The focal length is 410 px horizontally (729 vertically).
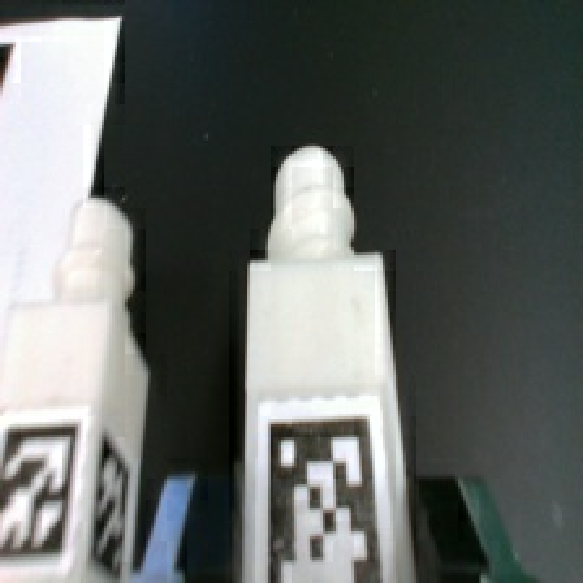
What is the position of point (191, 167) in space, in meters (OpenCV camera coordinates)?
(-0.043, -0.027, 0.168)

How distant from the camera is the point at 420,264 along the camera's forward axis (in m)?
0.15

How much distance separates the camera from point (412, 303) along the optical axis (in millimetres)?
146

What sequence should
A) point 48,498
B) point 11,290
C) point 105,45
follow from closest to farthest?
point 48,498 < point 11,290 < point 105,45

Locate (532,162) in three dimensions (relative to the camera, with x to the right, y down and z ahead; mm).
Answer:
(94, -28, 165)

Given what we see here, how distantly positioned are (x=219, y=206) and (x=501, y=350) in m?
0.11

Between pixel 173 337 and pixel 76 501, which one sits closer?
pixel 76 501

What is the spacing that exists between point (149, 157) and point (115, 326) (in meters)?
0.07

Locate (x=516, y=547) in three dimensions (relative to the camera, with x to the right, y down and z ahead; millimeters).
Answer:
(64, 43, 120)

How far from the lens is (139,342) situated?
14.4 cm

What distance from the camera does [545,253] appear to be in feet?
0.50

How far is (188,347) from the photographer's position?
0.14 meters

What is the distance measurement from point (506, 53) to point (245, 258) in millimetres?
129

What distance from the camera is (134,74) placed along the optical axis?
0.612 ft

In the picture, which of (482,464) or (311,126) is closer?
(482,464)

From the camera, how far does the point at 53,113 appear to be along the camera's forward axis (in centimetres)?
18.0

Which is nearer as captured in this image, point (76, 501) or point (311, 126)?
point (76, 501)

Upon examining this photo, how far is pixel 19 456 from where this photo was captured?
0.323 feet

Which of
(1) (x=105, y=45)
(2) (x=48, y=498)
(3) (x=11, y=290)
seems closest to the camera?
(2) (x=48, y=498)

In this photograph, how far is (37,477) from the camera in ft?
0.32

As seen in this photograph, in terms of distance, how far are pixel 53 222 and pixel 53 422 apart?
0.08 meters

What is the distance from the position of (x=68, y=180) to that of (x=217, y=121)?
6.1 cm

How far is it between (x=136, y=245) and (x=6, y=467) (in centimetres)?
6.8
